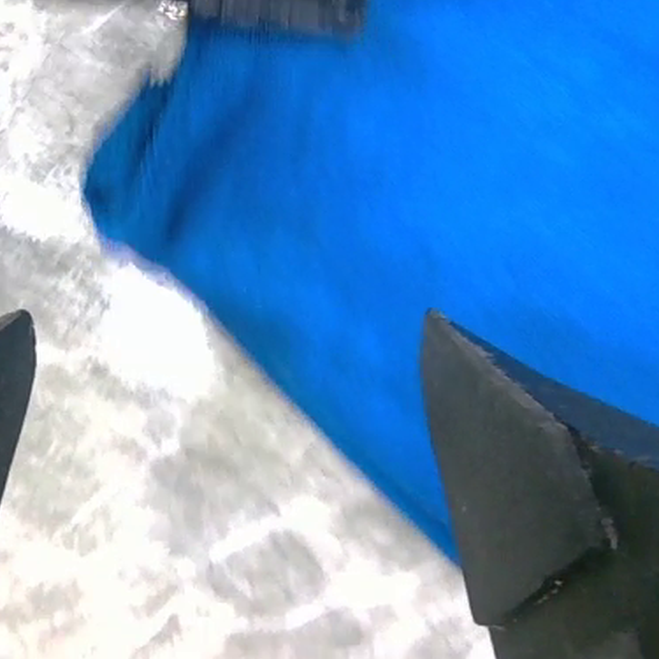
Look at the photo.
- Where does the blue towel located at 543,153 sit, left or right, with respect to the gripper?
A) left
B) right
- B
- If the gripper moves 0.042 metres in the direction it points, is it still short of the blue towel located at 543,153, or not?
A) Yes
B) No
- A
